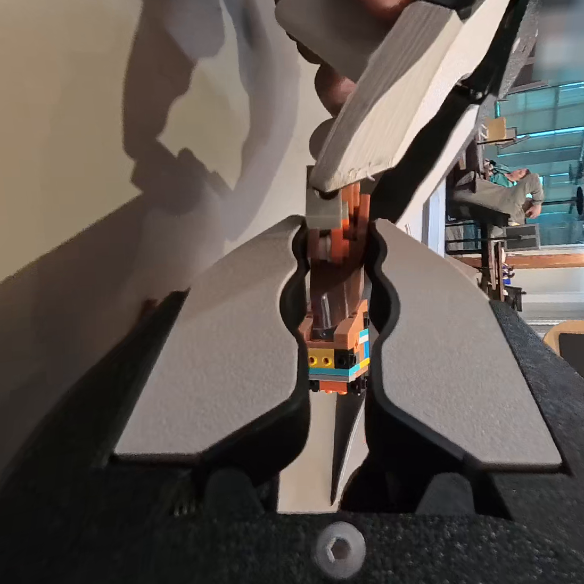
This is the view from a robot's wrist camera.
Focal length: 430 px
Operator: distance camera the point at (272, 232)
Give it in m. No need to be exact.
Robot: 0.12 m
Operator: Could you check if the point at (220, 367) is closer to the camera than 0.04 m? Answer yes or no.
Robot: No
Operator: From the point at (220, 367), how far is the point at (484, 90) in m? No need to be exact.
Robot: 0.16 m
Operator: Pick the nearer of the point at (484, 90) and the point at (512, 336).
Robot: The point at (512, 336)
